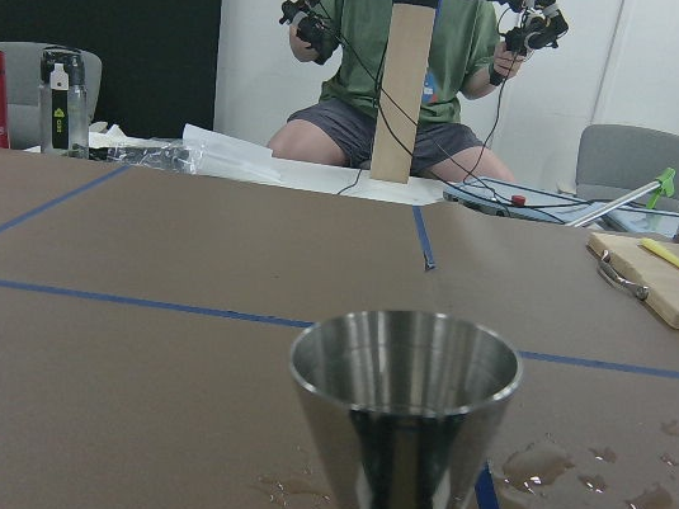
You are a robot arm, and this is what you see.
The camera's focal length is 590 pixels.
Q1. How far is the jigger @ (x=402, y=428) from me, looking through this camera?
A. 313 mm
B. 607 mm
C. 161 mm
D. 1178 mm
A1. C

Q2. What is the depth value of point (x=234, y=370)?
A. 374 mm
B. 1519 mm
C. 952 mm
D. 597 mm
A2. A

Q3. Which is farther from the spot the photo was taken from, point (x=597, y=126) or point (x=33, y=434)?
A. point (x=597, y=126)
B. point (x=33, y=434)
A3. A

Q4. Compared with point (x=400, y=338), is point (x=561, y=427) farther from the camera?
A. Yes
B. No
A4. A

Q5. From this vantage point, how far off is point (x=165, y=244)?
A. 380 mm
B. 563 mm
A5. B

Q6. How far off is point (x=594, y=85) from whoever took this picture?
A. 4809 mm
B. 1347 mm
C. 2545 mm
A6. C

